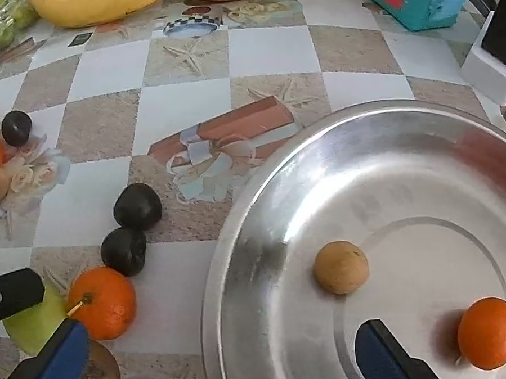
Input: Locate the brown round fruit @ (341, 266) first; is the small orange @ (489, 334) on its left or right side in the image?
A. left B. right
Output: B.
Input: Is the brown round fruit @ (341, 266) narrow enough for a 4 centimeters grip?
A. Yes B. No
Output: A.
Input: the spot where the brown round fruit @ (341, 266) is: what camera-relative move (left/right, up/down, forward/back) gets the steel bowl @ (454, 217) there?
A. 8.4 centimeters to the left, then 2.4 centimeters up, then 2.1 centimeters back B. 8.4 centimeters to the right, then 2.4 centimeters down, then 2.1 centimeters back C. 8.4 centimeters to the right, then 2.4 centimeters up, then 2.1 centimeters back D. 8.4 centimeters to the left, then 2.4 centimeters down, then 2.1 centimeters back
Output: D.
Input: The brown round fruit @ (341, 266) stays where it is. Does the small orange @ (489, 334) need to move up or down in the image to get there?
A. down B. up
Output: B.
